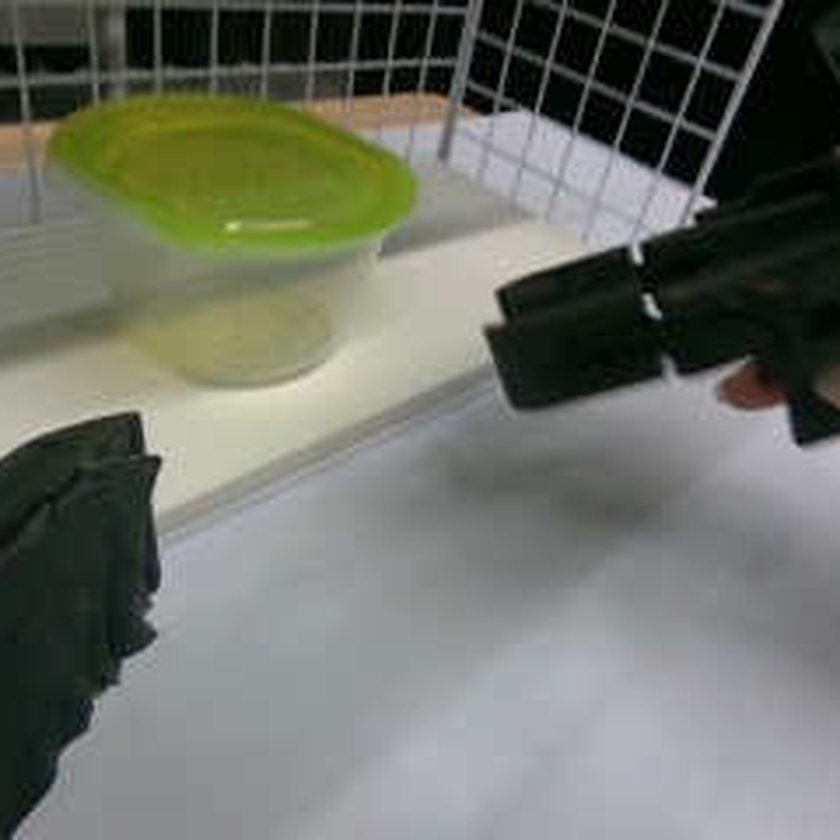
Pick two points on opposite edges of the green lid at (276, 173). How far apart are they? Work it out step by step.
Real span ≈ 10.5 cm
Edges: (68, 173), (411, 173)
Span in pixels = 411 − 68 = 343 px
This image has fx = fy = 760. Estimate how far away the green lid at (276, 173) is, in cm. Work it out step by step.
Depth = focal length × real span ÷ span in pixels = 760 × 10.5 ÷ 343 = 23.3 cm
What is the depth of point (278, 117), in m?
0.271
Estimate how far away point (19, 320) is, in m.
0.248
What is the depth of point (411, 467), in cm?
25.9
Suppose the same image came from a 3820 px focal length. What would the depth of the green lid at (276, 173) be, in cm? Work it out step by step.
Depth = focal length × real span ÷ span in pixels = 3820 × 10.5 ÷ 343 = 116.9 cm
